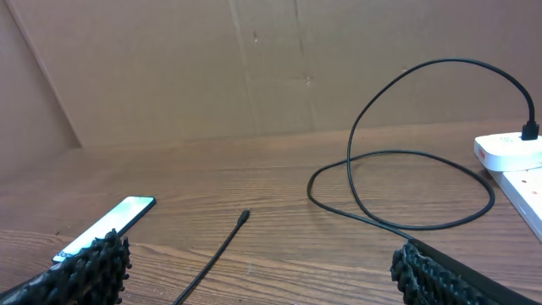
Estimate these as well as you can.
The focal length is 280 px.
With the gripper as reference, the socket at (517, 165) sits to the right.
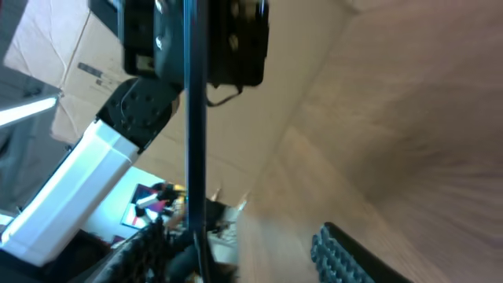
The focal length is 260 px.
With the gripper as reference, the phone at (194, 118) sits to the left.
